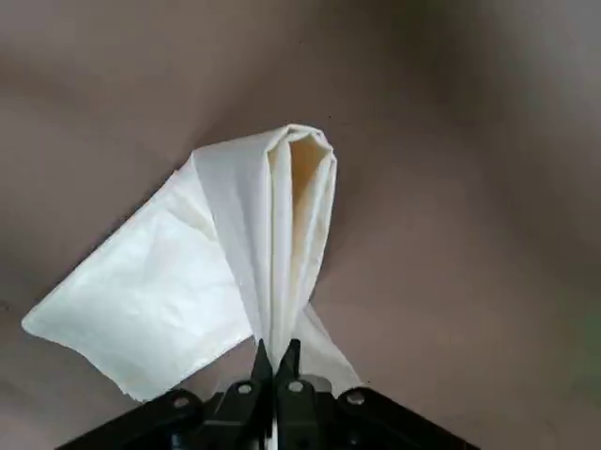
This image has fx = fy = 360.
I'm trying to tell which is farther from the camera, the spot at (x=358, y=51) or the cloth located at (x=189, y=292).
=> the cloth located at (x=189, y=292)
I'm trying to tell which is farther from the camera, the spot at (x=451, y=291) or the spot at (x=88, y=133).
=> the spot at (x=451, y=291)
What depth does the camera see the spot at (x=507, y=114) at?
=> approx. 0.42 m
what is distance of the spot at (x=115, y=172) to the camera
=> approx. 0.46 m
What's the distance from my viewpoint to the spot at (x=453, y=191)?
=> approx. 0.46 m
